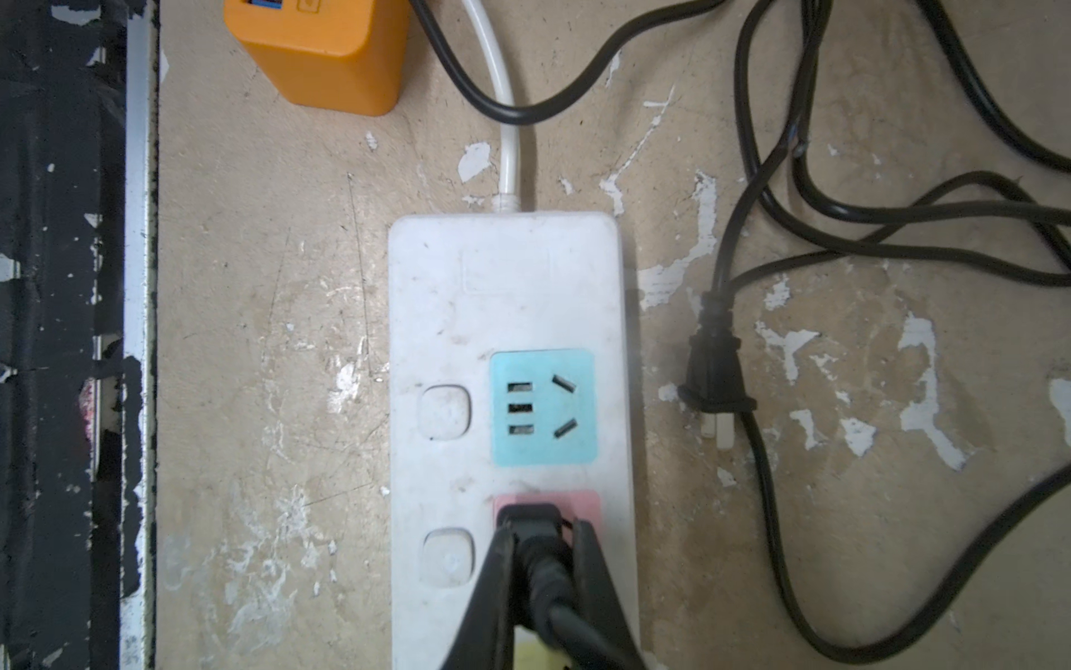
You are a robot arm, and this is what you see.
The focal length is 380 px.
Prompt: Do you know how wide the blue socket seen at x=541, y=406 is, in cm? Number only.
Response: 3.3

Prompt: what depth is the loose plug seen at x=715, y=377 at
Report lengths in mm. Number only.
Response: 130

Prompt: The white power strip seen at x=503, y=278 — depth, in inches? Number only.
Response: 4.8

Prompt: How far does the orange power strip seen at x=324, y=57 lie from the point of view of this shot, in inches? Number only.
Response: 5.0

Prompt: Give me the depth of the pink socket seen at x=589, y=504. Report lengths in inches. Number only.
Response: 4.5

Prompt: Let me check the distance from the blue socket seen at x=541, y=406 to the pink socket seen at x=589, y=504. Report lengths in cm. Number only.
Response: 3.1

